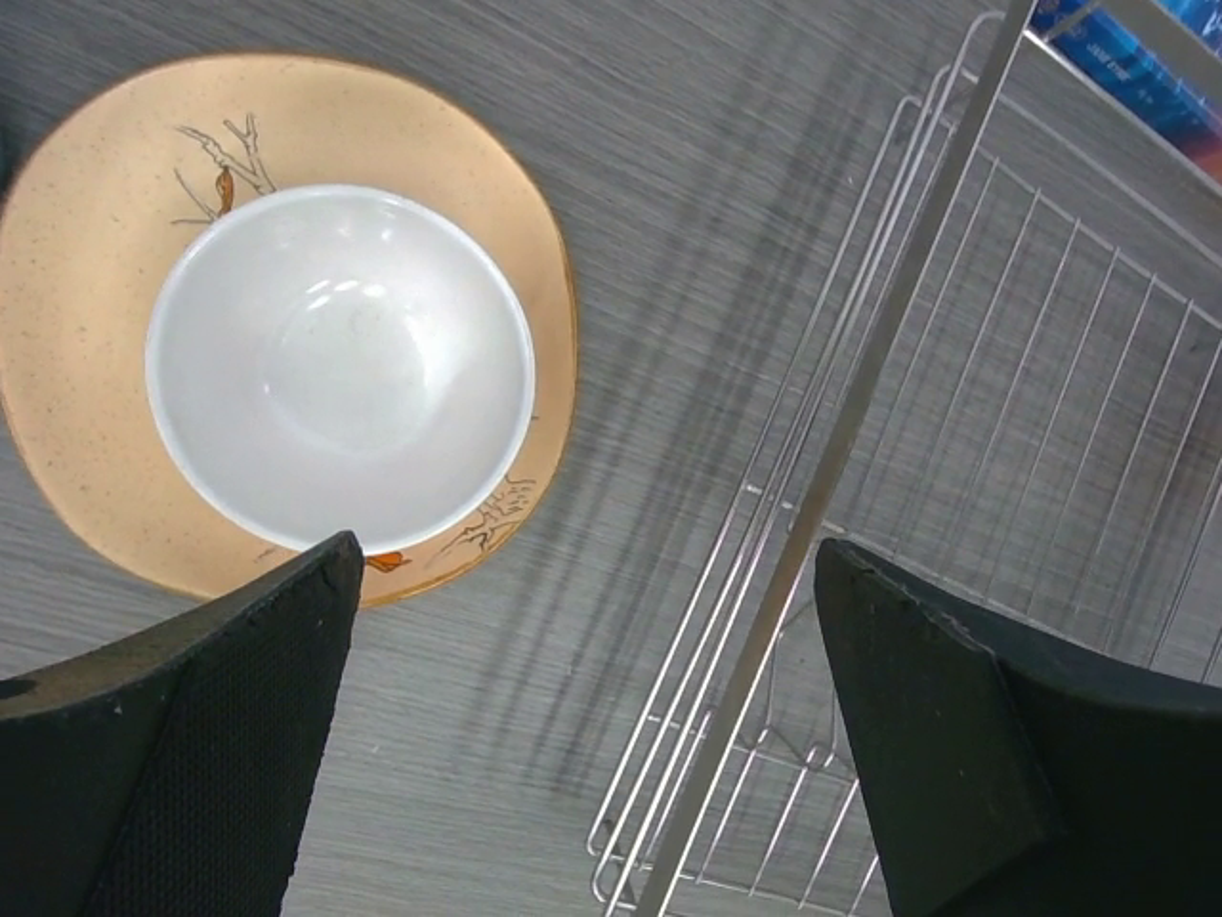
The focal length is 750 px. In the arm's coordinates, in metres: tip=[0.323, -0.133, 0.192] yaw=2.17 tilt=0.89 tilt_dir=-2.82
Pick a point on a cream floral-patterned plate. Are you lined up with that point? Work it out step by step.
Cream floral-patterned plate: pixel (193, 138)
Where the gripper would land if lowered straight down: (497, 506)
Error right in the picture ≈ -0.097 m
Error up in the picture ≈ 0.128 m
Picture right, in the arm's axes = (cos(yaw), sin(yaw)) = (cos(2.17), sin(2.17)) = (-0.564, 0.826)
Picture up, in the arm's axes = (-sin(yaw), cos(yaw)) = (-0.826, -0.564)
Move = error right × picture right + error up × picture up = -0.097 × (-0.564, 0.826) + 0.128 × (-0.826, -0.564) = (-0.051, -0.152) m
New position = tip + move = (0.323, -0.133) + (-0.051, -0.152) = (0.272, -0.285) m
Length of the move = √((-0.051)² + (-0.152)²) = 0.160 m
Lined up (within 0.02 m)? 0.160 ≥ 0.02, so no
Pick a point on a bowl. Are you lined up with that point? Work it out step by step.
Bowl: pixel (340, 354)
Where the gripper would land if lowered straight down: (497, 506)
Error right in the picture ≈ -0.049 m
Error up in the picture ≈ 0.054 m
Picture right, in the arm's axes = (cos(yaw), sin(yaw)) = (cos(2.17), sin(2.17)) = (-0.564, 0.826)
Picture up, in the arm's axes = (-sin(yaw), cos(yaw)) = (-0.826, -0.564)
Move = error right × picture right + error up × picture up = -0.049 × (-0.564, 0.826) + 0.054 × (-0.826, -0.564) = (-0.017, -0.071) m
New position = tip + move = (0.323, -0.133) + (-0.017, -0.071) = (0.306, -0.204) m
Length of the move = √((-0.017)² + (-0.071)²) = 0.073 m
Lined up (within 0.02 m)? 0.073 ≥ 0.02, so no
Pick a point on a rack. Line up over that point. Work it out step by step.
Rack: pixel (995, 411)
Where the gripper would land if lowered straight down: (497, 506)
Error right in the picture ≈ 0.275 m
Error up in the picture ≈ 0.035 m
Picture right, in the arm's axes = (cos(yaw), sin(yaw)) = (cos(2.17), sin(2.17)) = (-0.564, 0.826)
Picture up, in the arm's axes = (-sin(yaw), cos(yaw)) = (-0.826, -0.564)
Move = error right × picture right + error up × picture up = 0.275 × (-0.564, 0.826) + 0.035 × (-0.826, -0.564) = (-0.184, 0.207) m
New position = tip + move = (0.323, -0.133) + (-0.184, 0.207) = (0.139, 0.074) m
Length of the move = √((-0.184)² + 0.207²) = 0.277 m
Lined up already (within 0.02 m)? 0.277 ≥ 0.02, so no
